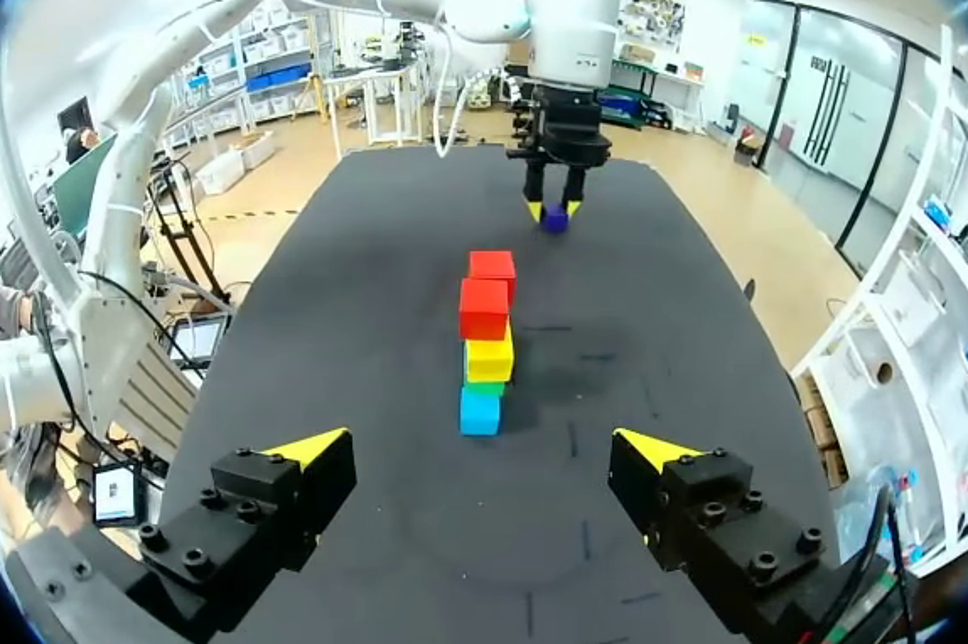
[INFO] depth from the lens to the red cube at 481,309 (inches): 8.8
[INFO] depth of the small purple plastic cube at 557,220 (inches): 18.8
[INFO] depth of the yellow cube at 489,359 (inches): 9.2
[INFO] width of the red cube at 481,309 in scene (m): 0.031
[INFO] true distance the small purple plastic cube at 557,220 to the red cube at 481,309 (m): 0.298
